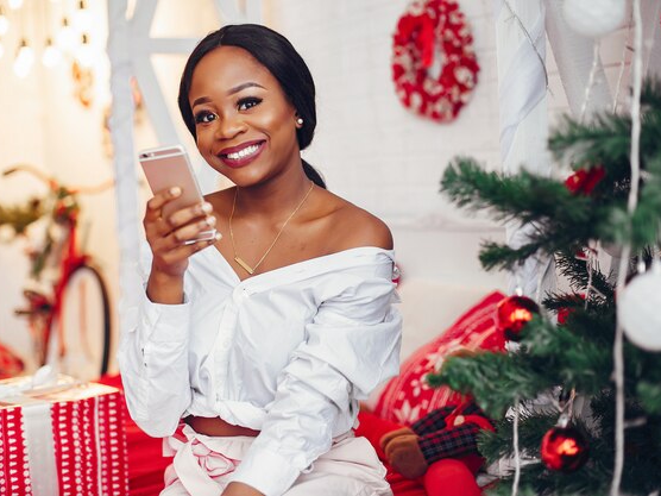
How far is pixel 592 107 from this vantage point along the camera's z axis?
1594 mm

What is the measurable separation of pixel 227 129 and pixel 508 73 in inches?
19.8

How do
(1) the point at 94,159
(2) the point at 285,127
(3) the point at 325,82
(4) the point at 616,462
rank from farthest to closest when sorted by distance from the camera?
1. (1) the point at 94,159
2. (3) the point at 325,82
3. (2) the point at 285,127
4. (4) the point at 616,462

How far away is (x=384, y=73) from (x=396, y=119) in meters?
0.19

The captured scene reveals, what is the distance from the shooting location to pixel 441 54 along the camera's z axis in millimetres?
3042

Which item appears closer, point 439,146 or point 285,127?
point 285,127

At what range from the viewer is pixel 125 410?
2.62m

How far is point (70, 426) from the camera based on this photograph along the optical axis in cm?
198

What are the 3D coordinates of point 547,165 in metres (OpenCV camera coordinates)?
(0.38, -0.15, 1.61)

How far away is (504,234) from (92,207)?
3410 mm

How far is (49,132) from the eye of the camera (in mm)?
6017

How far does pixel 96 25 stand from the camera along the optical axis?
5.28m

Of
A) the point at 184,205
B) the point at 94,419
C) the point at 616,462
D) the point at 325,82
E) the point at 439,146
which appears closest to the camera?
the point at 616,462

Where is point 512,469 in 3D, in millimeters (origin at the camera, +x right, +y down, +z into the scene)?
(240, 291, 1192)

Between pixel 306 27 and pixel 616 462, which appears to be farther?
pixel 306 27

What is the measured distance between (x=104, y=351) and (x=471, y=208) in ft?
14.7

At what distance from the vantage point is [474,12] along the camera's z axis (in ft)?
9.59

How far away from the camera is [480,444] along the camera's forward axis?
3.90ft

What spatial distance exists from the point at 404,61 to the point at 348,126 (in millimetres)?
453

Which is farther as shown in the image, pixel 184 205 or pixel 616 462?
pixel 184 205

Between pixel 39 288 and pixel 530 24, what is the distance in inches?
193

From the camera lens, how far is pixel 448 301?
2.84 metres

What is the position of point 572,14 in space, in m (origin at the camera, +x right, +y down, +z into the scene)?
(0.27, -0.26, 1.02)
